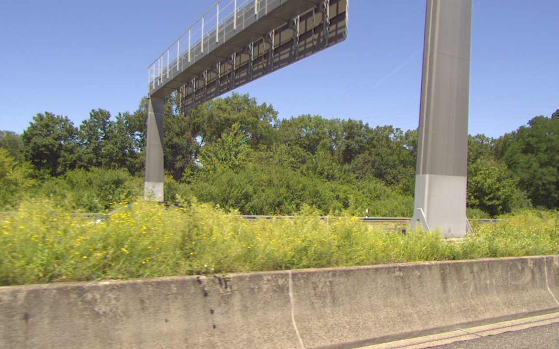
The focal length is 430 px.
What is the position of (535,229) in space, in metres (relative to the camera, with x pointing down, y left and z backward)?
(1.08, -5.11, -9.11)

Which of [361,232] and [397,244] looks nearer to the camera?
[397,244]

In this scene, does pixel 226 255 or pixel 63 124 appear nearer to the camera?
pixel 226 255

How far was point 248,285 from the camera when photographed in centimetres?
429

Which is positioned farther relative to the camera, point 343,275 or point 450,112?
point 450,112

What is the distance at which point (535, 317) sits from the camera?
6.31 metres

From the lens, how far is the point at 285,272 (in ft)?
15.1

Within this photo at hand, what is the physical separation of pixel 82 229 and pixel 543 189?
61.6m

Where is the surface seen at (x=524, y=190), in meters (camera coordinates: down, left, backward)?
(2.08, -30.22, -56.47)

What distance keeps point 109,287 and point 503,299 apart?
5607mm

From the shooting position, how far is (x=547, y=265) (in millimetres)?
7426

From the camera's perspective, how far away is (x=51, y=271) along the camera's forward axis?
3560mm

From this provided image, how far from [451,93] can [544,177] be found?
2267 inches

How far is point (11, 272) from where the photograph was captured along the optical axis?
133 inches

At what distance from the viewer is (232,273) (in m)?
4.20

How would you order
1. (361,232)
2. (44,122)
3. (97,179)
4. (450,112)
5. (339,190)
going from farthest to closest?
(44,122) > (339,190) > (97,179) > (450,112) > (361,232)

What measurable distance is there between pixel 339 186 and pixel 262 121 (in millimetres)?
40903

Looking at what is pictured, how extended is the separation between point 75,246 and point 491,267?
5719 millimetres

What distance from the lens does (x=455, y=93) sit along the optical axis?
28.1 feet

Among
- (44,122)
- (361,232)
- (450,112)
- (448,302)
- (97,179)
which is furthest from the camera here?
(44,122)

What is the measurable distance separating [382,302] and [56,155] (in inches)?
2433

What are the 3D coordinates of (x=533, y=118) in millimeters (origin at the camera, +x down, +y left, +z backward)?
(-6396, -30491, -55622)

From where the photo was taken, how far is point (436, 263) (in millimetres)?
5894
